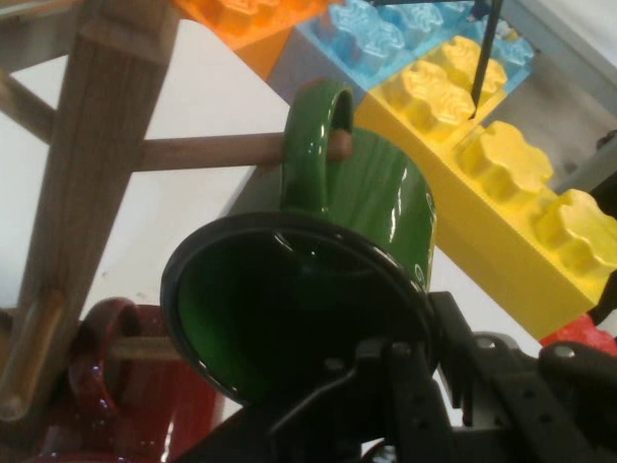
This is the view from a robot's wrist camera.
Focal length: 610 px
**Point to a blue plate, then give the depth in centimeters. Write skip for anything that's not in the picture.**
skip

